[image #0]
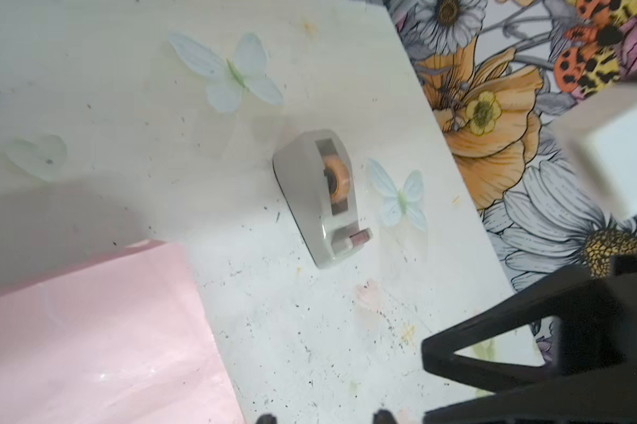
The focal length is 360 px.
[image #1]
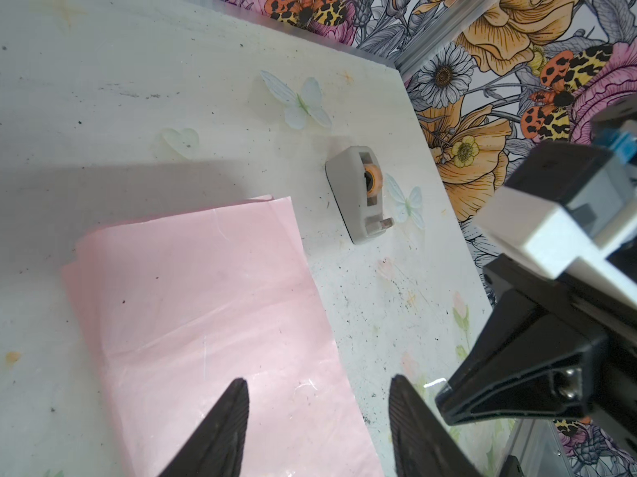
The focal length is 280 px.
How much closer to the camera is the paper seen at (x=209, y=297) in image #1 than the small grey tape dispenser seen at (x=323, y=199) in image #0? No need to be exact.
16 centimeters.
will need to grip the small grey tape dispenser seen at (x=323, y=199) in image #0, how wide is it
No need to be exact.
7 centimeters.
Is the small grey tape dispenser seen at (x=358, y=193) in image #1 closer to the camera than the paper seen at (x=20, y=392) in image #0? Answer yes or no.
No.
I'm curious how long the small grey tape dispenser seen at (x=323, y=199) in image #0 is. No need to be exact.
11 centimeters.
